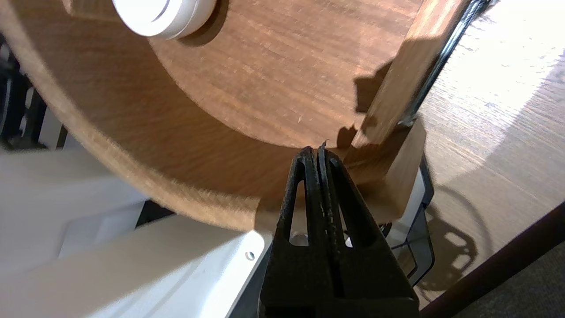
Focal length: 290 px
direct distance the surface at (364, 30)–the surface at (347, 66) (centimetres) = 2.5
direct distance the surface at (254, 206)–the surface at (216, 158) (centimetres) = 7.6
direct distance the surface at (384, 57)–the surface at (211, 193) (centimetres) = 14.1
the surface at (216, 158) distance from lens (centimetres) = 21.4
